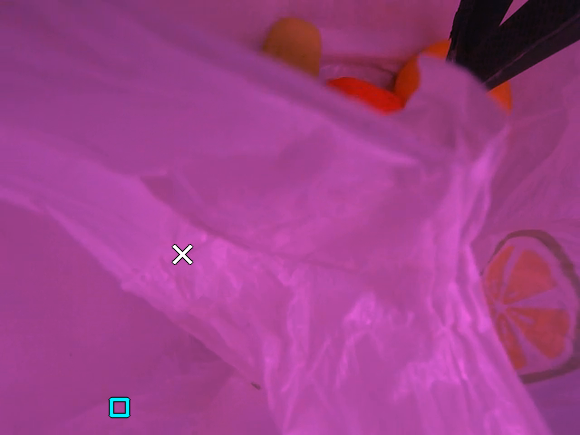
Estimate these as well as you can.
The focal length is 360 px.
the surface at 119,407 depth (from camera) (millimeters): 315
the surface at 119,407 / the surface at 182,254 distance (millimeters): 180
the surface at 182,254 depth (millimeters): 244
